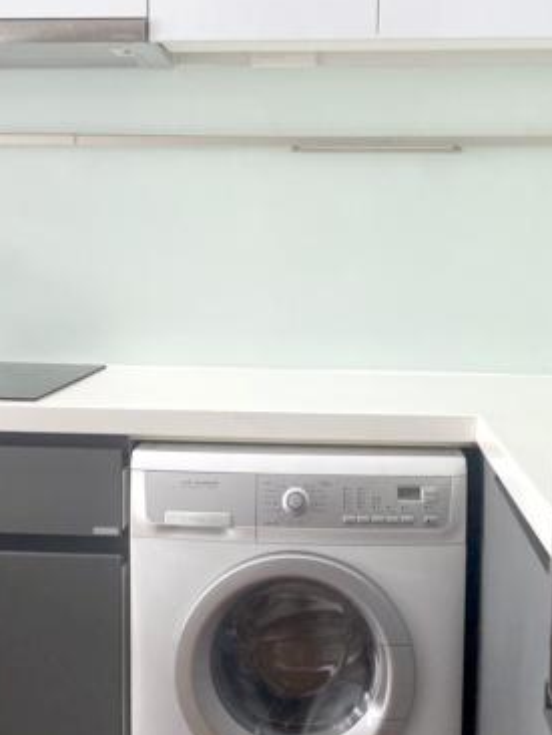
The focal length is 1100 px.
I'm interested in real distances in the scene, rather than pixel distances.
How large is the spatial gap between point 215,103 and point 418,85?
1.46 ft

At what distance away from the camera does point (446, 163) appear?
2.41m

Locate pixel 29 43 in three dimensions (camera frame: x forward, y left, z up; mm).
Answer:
(2134, 477, 626)

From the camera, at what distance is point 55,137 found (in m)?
2.44

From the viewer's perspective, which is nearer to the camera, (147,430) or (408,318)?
(147,430)

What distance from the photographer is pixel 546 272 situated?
95.4 inches

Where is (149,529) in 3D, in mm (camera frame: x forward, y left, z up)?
(1883, 217, -278)

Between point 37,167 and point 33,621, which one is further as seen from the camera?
point 37,167

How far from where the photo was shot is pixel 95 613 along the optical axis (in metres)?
1.93

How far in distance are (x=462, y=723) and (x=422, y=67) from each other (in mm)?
1357

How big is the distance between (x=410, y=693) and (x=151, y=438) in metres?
0.63

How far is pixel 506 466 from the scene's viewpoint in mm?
1504

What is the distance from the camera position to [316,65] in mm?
2398

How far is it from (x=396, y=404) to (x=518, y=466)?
566 mm

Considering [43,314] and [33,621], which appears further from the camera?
[43,314]

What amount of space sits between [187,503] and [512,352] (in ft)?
3.03

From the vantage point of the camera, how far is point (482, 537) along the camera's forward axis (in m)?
1.92

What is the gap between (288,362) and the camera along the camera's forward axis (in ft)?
8.16

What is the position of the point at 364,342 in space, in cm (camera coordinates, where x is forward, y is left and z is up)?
(247, -20, 6)

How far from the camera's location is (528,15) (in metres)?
2.07

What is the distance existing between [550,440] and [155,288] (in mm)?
1163
